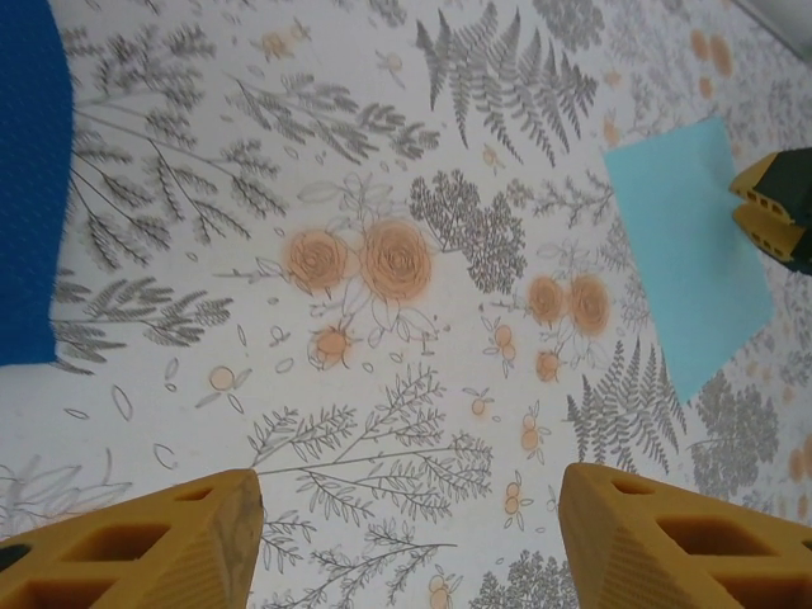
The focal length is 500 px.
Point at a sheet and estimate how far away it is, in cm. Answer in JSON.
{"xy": [685, 241], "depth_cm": 39.7}
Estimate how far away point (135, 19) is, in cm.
19.1
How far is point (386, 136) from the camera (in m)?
0.249
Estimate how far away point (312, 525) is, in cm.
21.0
